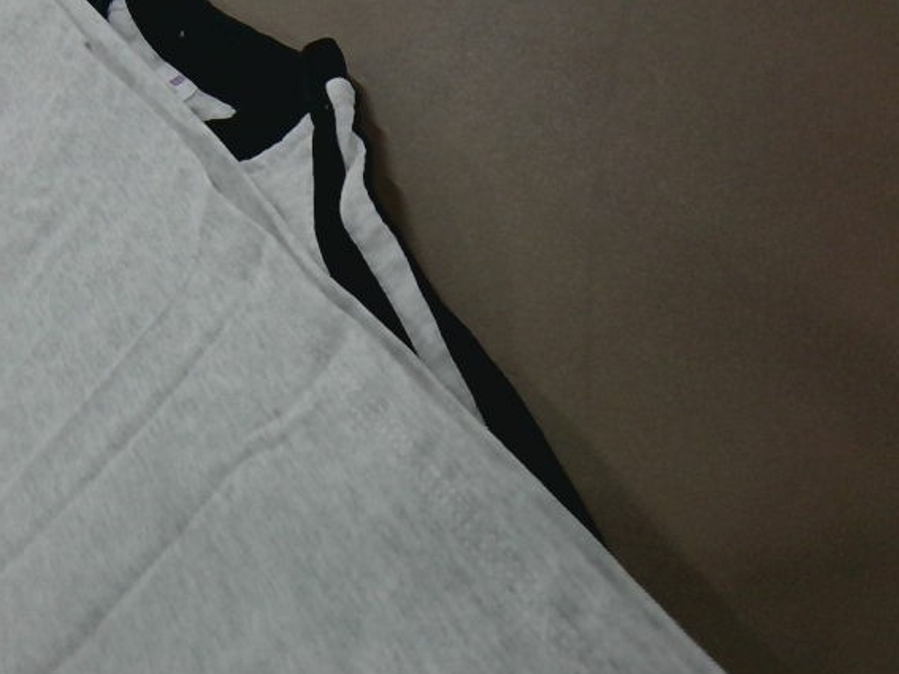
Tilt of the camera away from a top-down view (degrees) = 27
